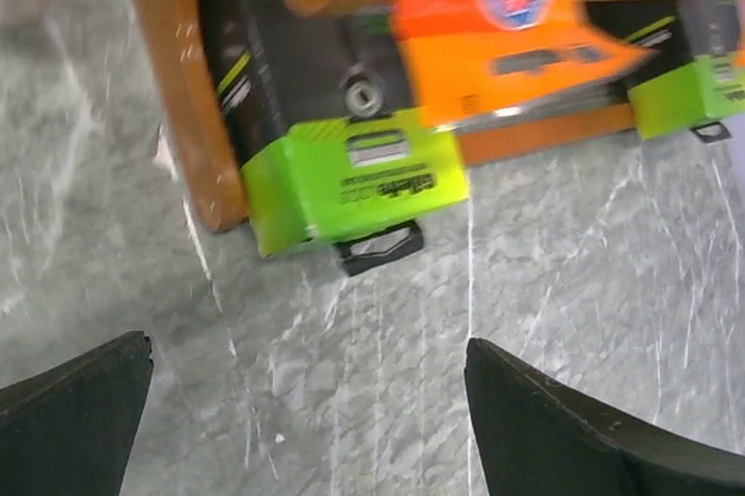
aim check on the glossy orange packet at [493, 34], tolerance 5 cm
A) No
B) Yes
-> A) No
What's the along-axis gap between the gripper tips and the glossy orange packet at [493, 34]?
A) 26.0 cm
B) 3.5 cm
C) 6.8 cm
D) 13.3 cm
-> C) 6.8 cm
